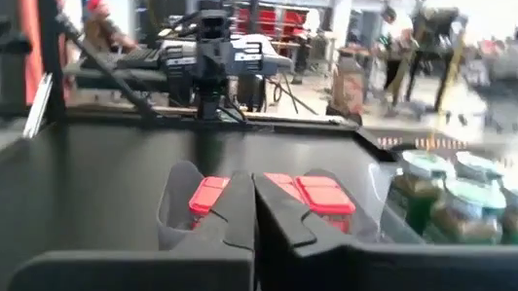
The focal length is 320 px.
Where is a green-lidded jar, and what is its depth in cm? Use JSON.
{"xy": [416, 188], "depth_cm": 35.5}
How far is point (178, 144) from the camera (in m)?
0.676
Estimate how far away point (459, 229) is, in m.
0.303
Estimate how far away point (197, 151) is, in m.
0.648
